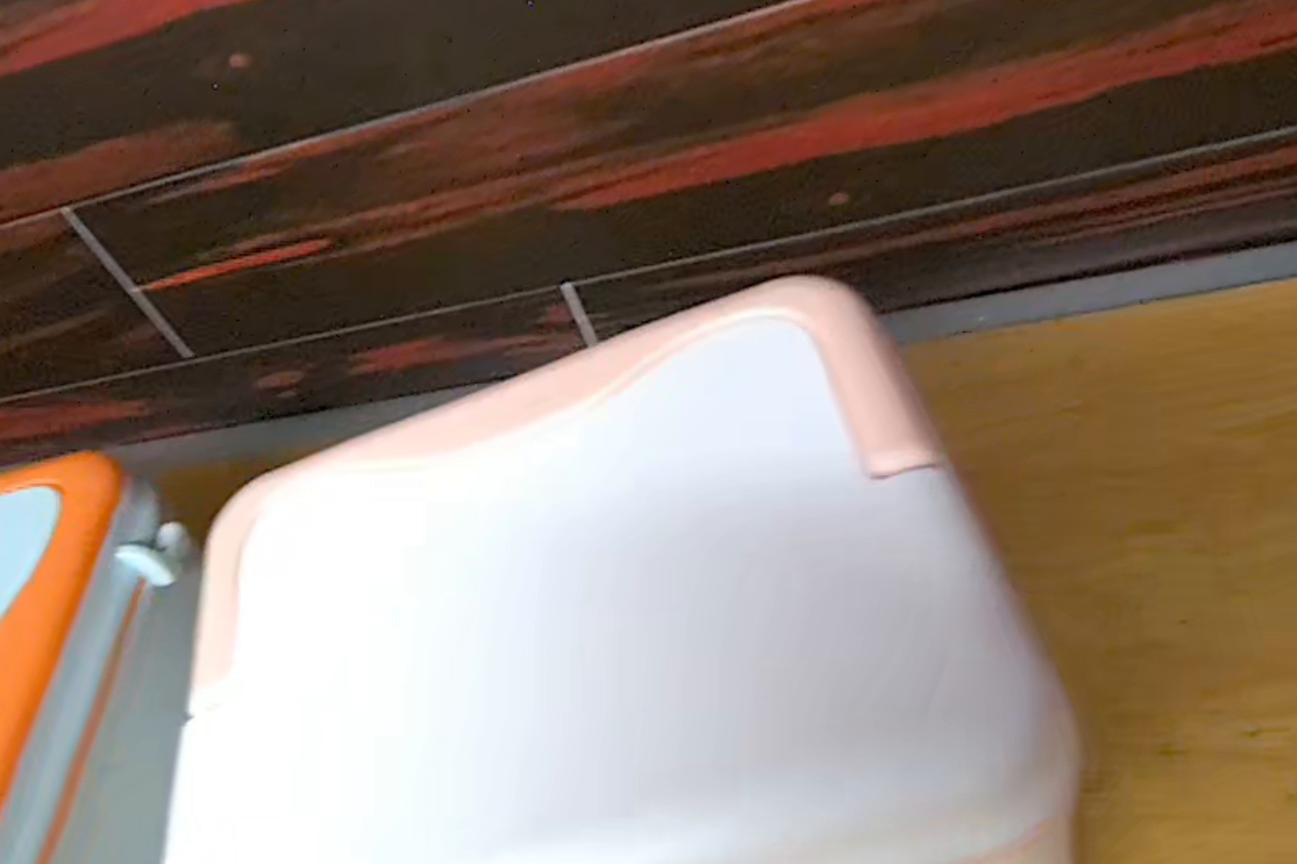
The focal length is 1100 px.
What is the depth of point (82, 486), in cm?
38.1
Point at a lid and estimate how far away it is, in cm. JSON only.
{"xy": [625, 674], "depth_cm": 25.2}
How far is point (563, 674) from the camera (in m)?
0.258
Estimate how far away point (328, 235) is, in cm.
53.4
